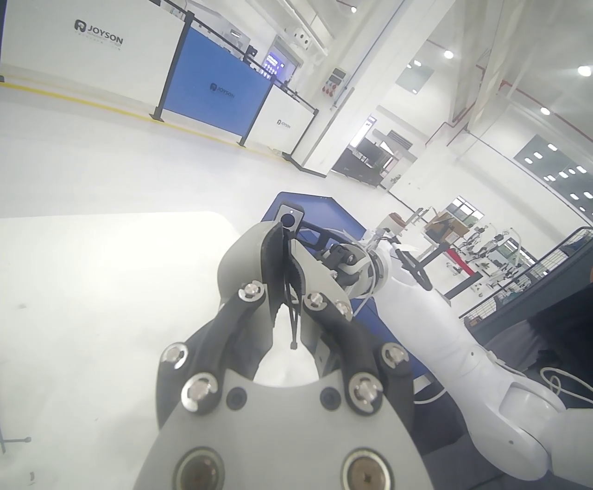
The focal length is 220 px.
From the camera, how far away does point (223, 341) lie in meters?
0.07

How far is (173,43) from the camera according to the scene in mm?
2250

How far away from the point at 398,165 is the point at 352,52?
332.3 centimetres

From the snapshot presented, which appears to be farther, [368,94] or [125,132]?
[368,94]

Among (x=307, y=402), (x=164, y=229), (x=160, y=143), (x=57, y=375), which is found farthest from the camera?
(x=160, y=143)

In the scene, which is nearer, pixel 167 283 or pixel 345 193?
pixel 167 283

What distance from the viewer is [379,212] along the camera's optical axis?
5.02 metres

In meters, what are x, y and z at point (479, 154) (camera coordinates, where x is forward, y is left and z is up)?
(5.395, -4.906, 2.313)

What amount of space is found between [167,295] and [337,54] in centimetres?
504.7

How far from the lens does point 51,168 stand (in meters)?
1.33

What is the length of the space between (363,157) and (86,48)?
5.67 m

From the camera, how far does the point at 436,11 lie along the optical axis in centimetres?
329.9

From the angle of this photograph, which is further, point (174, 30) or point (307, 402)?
point (174, 30)

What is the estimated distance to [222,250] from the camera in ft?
1.96

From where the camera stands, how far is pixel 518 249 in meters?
4.94

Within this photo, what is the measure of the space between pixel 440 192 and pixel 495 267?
234.3cm

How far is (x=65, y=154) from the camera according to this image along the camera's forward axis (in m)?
1.47

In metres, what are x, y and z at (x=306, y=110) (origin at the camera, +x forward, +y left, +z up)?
(4.072, -0.350, 2.501)

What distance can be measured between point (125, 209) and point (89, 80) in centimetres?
183.9

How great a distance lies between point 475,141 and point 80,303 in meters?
7.72

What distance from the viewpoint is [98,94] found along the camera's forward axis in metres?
2.24

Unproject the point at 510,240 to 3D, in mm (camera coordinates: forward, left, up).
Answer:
(5157, -5496, 102)

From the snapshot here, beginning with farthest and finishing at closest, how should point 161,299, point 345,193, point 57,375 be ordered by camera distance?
point 345,193 → point 161,299 → point 57,375
